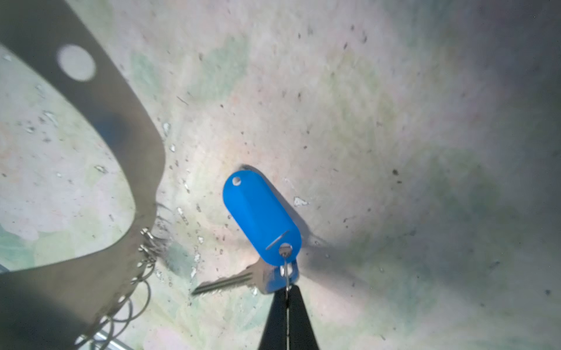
Q: Forward gap along the gripper's pointing direction between gripper tips and the key at x=231, y=280? No need to be exact.
A: 0.02 metres
Q: Determine the left-right offset of the blue tag at x=260, y=218 from the fingertips. No need to be exact.
A: left 0.01 metres
Q: For alignment with the key at x=231, y=280, is a left correction of the hand required?
a) No
b) Yes
A: b
